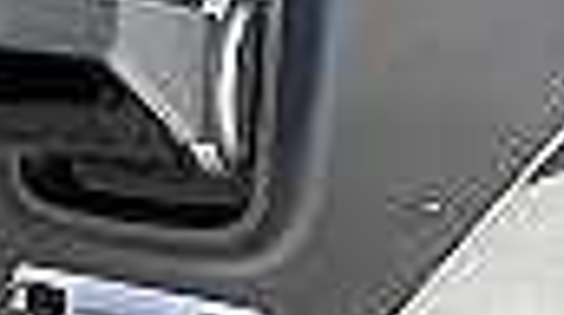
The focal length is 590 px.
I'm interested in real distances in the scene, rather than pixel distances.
distance from the spot at pixel (416, 259) to the spot at pixel (278, 49)? Round it.
=> Roughly 16 cm.
distance from camera to the spot at pixel (501, 265)? Round it.
=> I'd estimate 70 cm.
For this photo, is the spot at pixel (357, 22) or the spot at pixel (88, 141) closer to the camera?
=> Should be the spot at pixel (88, 141).
Next, the distance between the spot at pixel (501, 265) and the spot at pixel (88, 141). Round it.
=> roughly 54 cm
Which one is closer up, the spot at pixel (462, 292) or the spot at pixel (416, 259)?
=> The spot at pixel (416, 259), it seems.
Need depth of the spot at pixel (409, 200) from the camera. Round it.
=> 39 cm from the camera.
